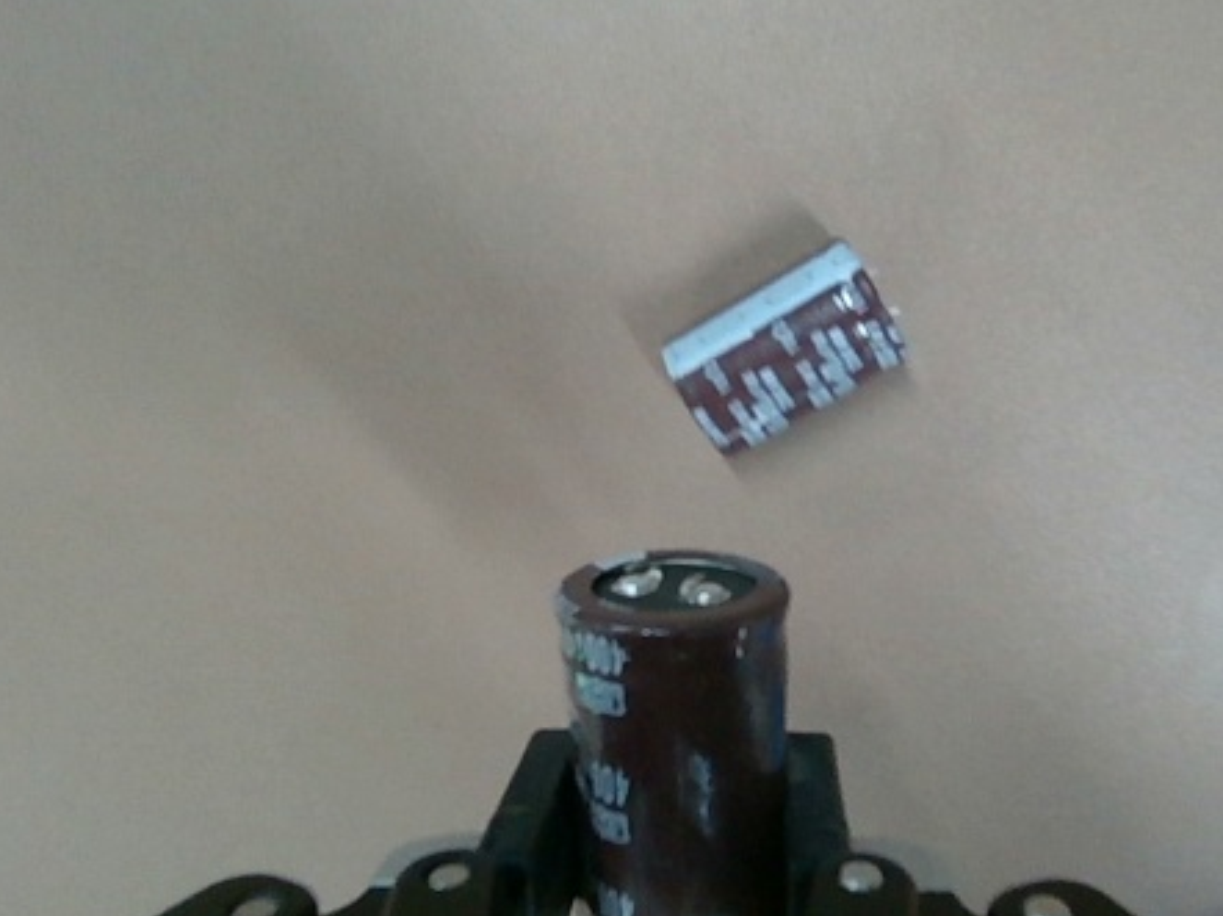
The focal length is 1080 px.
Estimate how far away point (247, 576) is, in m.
0.263
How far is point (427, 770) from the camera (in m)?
0.271
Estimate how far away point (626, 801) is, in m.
0.131
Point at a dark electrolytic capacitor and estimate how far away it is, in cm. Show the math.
Location: (673, 651)
Edges: (587, 810), (781, 810)
Apparent size = 781 − 587 = 194 px
True size ≈ 2.4 cm
Distance = focal length × true size / apparent size = 1080 × 2.4 / 194 = 13.4 cm
